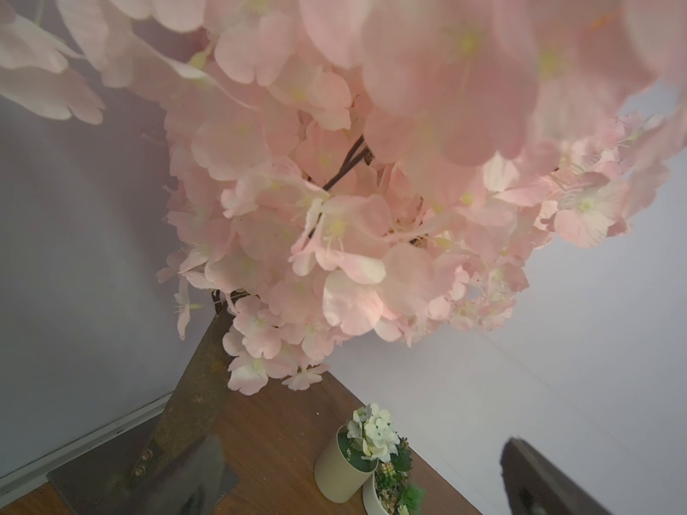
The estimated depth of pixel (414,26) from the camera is 2.3 inches.
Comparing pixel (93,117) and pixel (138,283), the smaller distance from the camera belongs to pixel (93,117).
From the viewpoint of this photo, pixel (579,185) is 5.2 inches away.
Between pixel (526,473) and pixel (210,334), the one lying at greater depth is pixel (210,334).
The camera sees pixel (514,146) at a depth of 2.5 inches.
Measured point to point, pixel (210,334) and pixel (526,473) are 9.8 inches apart.
